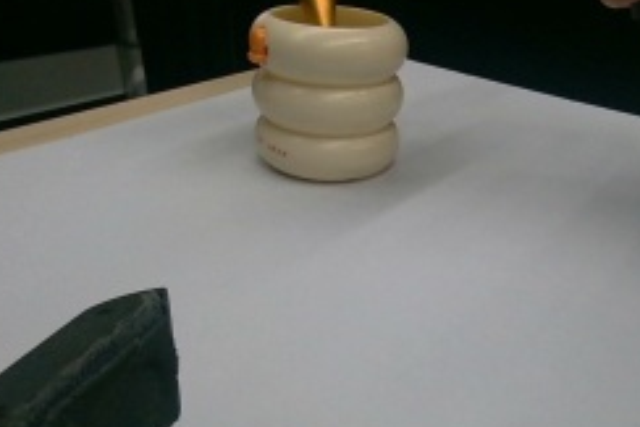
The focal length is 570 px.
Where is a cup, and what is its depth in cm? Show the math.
Position in the image: (326, 85)
Edges: (329, 27), (329, 179)
Apparent size = 179 − 27 = 152 px
True size ≈ 9.4 cm
Distance from the camera = focal length × true size / apparent size = 570 × 9.4 / 152 = 35.2 cm
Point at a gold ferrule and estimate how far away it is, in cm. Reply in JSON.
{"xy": [310, 3], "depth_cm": 38.1}
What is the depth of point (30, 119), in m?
1.641
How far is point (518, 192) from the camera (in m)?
0.403
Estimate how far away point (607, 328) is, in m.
0.284
